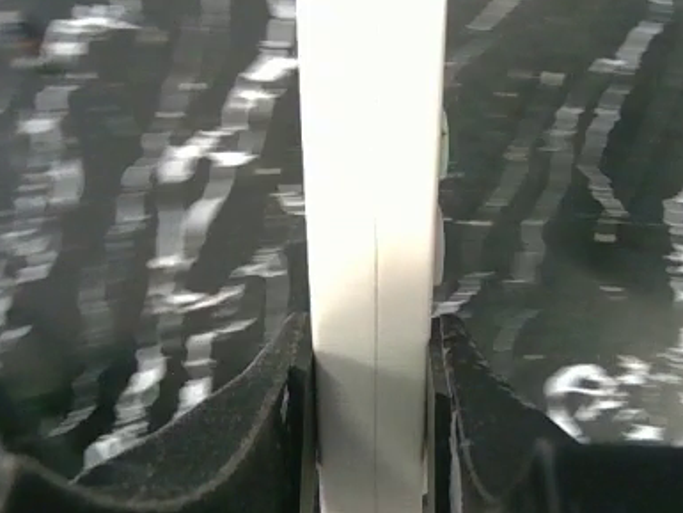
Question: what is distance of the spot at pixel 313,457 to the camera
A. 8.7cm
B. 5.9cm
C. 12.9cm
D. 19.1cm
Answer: C. 12.9cm

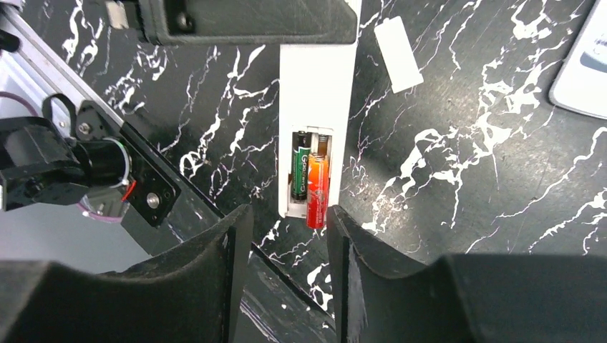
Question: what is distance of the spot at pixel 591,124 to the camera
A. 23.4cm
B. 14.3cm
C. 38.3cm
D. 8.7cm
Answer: A. 23.4cm

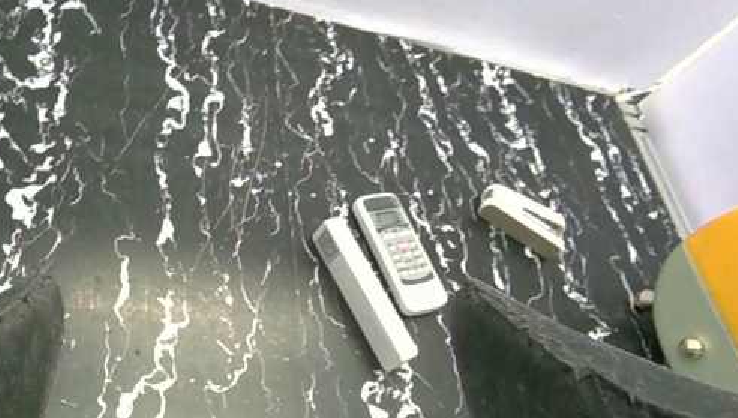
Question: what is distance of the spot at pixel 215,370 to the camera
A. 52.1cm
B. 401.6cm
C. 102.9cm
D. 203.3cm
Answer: A. 52.1cm

